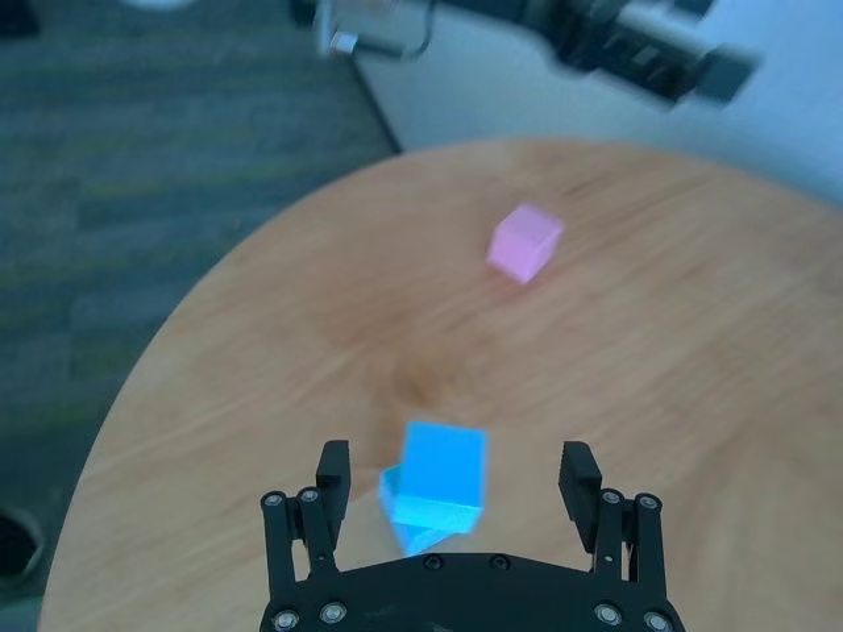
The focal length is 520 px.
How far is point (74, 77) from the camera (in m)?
1.754
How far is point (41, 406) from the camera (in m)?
1.041
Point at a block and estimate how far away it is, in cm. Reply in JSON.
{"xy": [440, 494], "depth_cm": 18.0}
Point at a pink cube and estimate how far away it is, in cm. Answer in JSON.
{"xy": [524, 240], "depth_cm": 30.8}
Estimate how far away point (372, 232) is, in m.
0.343
